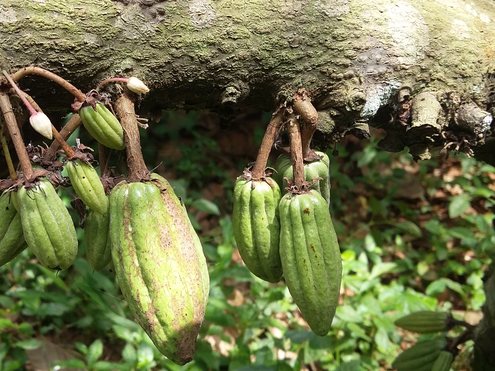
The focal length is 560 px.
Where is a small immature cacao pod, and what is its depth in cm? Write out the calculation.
Pixel: (159, 264)
Edge pixels: (138, 182), (184, 363)
Apparent span = √((184 - 138)² + (363 - 182)²) = 187 px
Physical span ≈ 7.3 cm
Distance from the camera = focal length · physical span / apparent span = 560 · 7.3 / 187 = 21.9 cm
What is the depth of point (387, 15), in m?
0.25
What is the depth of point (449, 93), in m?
0.26
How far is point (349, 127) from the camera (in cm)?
25.5
